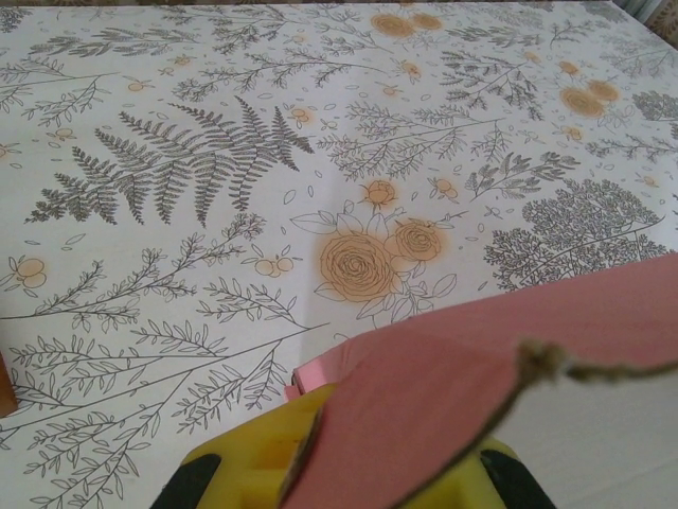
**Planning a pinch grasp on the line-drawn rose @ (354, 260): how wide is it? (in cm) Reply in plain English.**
Maybe 3.9 centimetres.

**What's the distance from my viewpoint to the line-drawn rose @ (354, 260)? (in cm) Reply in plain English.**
22.2 centimetres from the camera.

